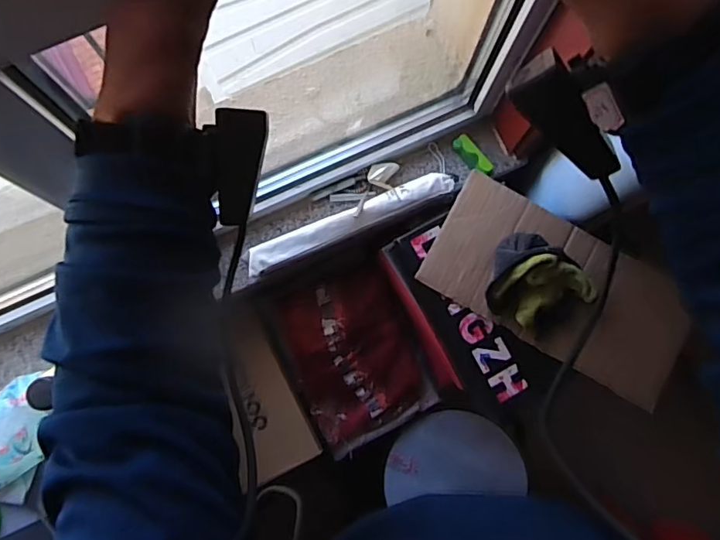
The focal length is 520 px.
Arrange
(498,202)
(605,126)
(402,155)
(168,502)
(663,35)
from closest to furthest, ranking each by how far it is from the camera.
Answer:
(663,35)
(168,502)
(605,126)
(498,202)
(402,155)

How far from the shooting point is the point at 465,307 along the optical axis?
0.75 metres

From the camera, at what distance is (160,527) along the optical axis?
9.27 inches

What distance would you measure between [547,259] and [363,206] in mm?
284

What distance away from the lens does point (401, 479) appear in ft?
3.38

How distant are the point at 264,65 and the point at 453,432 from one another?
0.92m

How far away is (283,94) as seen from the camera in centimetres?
93.2

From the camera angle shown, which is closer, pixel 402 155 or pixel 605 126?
pixel 605 126

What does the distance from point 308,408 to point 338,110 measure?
1.781ft

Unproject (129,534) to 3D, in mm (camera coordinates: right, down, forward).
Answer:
(-103, 118, 230)

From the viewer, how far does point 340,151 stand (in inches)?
32.61

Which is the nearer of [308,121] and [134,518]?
[134,518]

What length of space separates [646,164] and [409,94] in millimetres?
711

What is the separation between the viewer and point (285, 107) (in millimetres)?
924

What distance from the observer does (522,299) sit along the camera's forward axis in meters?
0.75

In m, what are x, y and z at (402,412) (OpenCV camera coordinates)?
(0.082, 0.276, 1.014)

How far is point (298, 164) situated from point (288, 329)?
0.988 ft

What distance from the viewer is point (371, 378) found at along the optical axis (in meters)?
0.98

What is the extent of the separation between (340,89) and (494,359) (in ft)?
1.74

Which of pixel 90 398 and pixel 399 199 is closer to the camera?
pixel 90 398

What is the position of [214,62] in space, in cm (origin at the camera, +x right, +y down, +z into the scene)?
(-33.7, -48.2, 120.5)

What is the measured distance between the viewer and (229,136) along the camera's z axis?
0.31 meters

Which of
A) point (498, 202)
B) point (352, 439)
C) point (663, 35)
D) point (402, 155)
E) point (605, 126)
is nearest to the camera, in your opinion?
point (663, 35)
